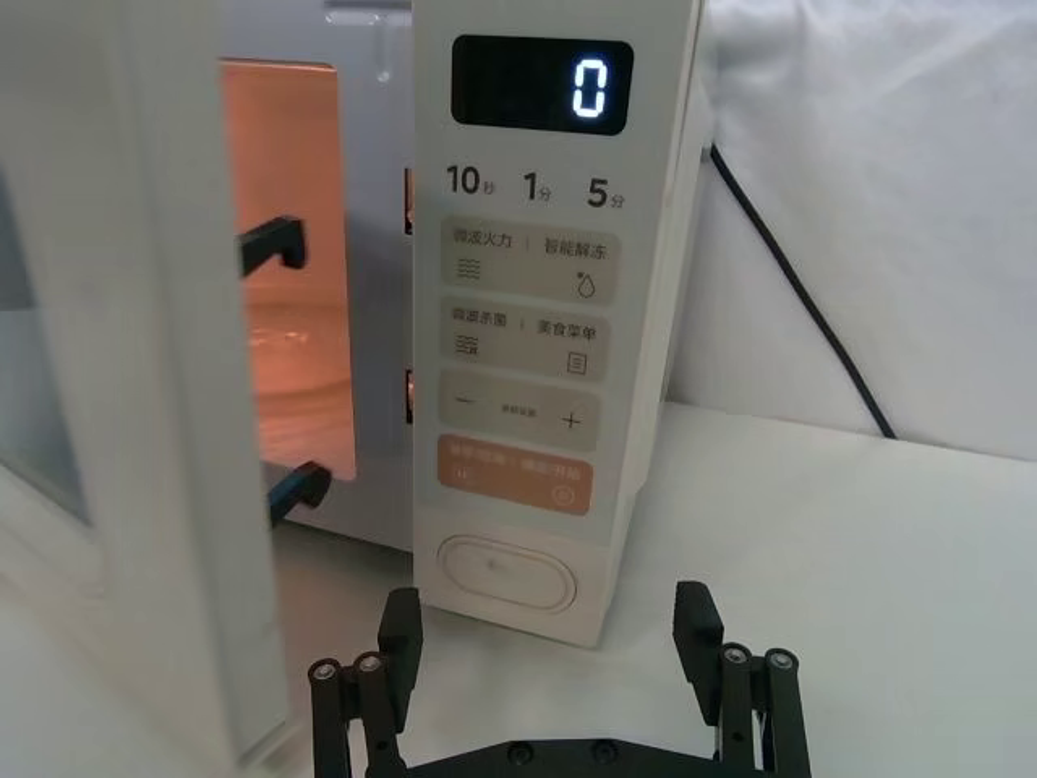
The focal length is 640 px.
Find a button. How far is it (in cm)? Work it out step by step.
Pixel: (506, 571)
Edge pixels: (440, 554), (574, 592)
Span in pixels = √((574 − 440)² + (592 − 554)²) = 139 px
Actual span ≈ 5.6 cm
Depth = focal length × actual span ÷ span in pixels = 640 × 5.6 ÷ 139 = 25.8 cm
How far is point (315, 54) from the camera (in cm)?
19.5
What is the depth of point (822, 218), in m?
0.426
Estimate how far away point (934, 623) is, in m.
0.296
